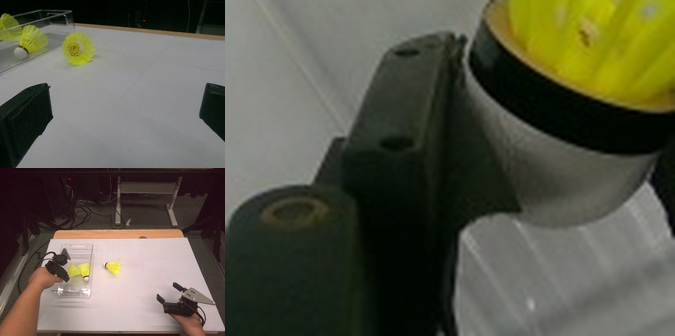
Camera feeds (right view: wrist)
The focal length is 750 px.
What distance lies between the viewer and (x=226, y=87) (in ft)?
0.462

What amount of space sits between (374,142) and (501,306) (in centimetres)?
8.0

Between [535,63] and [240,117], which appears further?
[240,117]

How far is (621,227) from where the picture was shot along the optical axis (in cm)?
14.7

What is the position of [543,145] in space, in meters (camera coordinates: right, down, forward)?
(0.011, -0.003, 0.090)

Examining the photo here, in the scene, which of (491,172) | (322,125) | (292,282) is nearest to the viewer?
(292,282)

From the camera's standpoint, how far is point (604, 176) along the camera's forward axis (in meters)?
0.092

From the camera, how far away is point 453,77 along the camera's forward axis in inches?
4.01

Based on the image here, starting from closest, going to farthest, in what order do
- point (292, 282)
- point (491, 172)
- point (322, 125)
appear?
point (292, 282) < point (491, 172) < point (322, 125)

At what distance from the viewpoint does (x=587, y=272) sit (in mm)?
150

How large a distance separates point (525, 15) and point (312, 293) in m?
0.040

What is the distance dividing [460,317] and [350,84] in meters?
0.052

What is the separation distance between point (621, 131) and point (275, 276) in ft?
0.143

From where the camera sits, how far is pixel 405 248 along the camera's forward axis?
0.080 m

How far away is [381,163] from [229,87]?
0.234 ft

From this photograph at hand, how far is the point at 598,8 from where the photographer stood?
82 mm

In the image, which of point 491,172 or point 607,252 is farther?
point 607,252

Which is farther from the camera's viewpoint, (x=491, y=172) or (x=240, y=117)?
(x=240, y=117)

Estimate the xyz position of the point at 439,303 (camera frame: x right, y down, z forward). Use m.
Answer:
(-0.001, 0.015, 0.084)

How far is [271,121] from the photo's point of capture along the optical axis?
0.143 meters

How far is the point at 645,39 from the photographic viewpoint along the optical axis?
0.081m

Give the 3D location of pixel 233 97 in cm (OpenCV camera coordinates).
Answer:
(-3.9, -1.3, 14.1)
